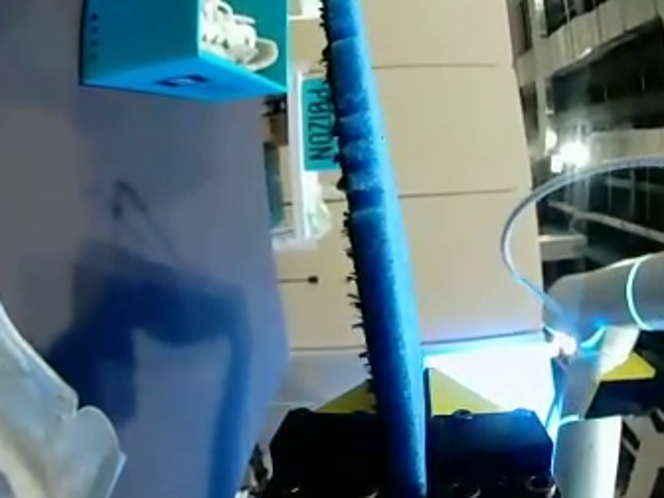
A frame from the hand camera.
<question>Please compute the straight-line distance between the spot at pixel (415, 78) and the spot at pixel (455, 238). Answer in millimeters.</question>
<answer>Straight line: 970 mm.</answer>
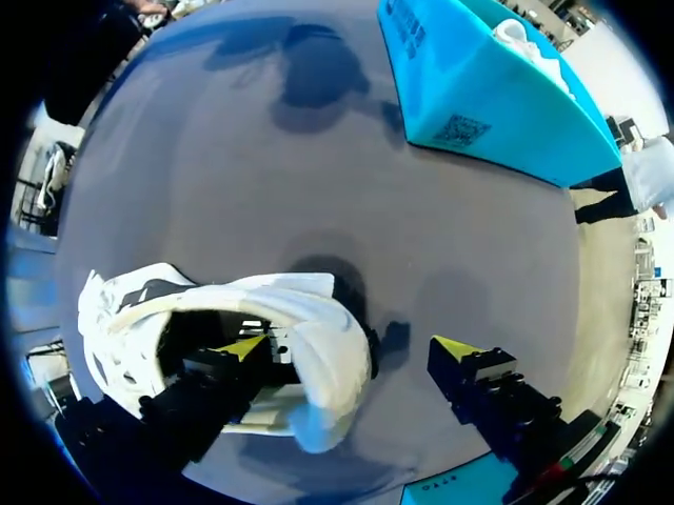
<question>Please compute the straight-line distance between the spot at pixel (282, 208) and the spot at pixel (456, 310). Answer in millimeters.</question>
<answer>Straight line: 179 mm.</answer>
